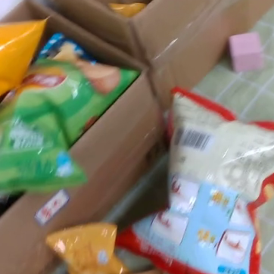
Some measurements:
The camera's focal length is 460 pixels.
Farther one, the chip bag located at (219, 190) or the point at (68, 10)? -> point at (68, 10)
I need to know: is the point at (58, 224) over 200mm from the camera? -> Yep.
Compute the depth of the point at (253, 38) in camera coordinates. (Unit: mm) No need to be exact. -> 651
From this vantage point, how far off is the point at (156, 235), in mm? No need to be exact. -> 442
